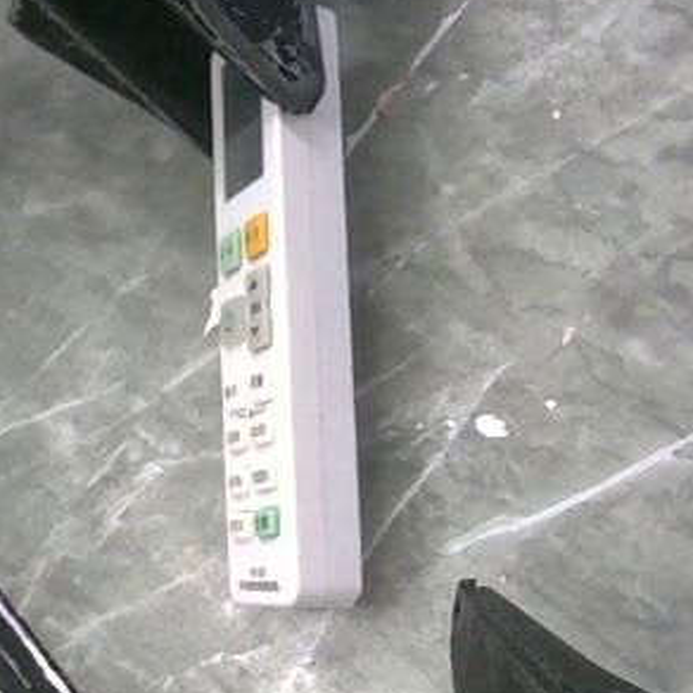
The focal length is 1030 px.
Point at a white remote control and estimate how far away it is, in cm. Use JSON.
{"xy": [278, 153], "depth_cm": 24.7}
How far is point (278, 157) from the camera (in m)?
0.247
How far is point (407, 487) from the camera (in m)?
0.263
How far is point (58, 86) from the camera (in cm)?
34.2
